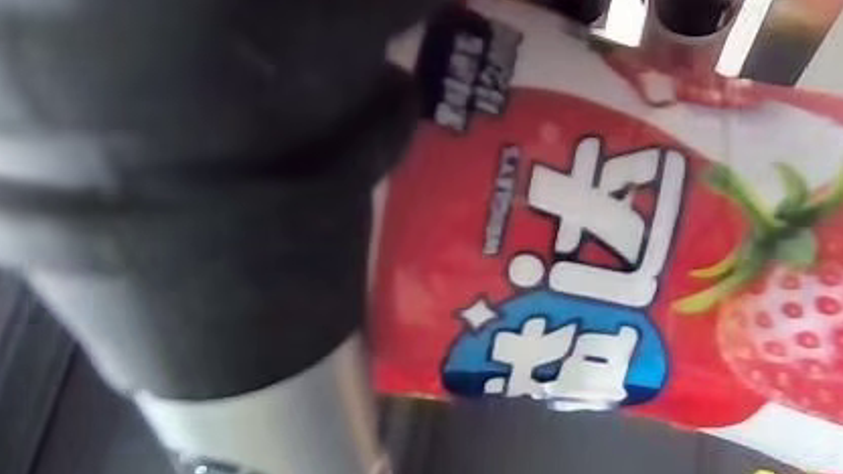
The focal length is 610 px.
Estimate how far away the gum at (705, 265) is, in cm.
9.2
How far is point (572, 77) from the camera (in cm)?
8.4
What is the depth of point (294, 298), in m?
0.061
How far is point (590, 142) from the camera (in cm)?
8.3
